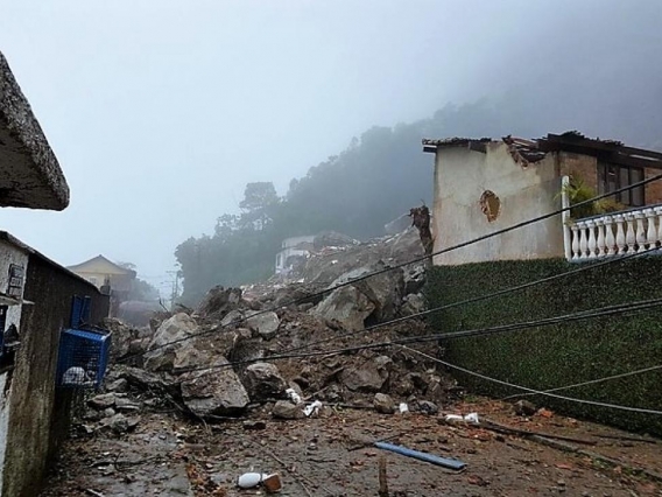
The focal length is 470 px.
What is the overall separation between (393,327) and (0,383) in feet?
32.2

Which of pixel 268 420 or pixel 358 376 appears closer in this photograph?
pixel 268 420

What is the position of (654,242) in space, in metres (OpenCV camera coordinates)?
(4.33, -0.09, 6.32)

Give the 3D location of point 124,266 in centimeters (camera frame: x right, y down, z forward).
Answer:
(-1953, 171, 4412)

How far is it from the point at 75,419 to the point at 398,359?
6220 mm

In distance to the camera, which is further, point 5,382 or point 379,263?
point 379,263

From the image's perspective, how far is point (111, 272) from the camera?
39007 millimetres

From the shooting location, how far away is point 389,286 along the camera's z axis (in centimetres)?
1248

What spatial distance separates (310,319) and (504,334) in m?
4.57

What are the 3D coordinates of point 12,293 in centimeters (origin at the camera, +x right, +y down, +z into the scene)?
(-180, 25, 263)

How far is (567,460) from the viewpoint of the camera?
19.4 feet

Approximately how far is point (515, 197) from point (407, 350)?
405 centimetres

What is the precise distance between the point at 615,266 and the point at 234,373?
6487mm

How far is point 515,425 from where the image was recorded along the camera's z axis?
749 cm

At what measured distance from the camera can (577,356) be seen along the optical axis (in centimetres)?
767

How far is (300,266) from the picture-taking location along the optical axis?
2830 cm

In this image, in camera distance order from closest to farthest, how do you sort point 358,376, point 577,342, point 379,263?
1. point 577,342
2. point 358,376
3. point 379,263

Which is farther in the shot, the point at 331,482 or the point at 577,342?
the point at 577,342

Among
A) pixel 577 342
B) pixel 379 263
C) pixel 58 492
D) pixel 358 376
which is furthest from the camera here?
pixel 379 263

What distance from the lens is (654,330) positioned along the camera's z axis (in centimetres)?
654

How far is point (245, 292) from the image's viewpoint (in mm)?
20074

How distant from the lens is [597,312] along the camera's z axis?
274 centimetres

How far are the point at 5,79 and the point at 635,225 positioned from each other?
7516mm
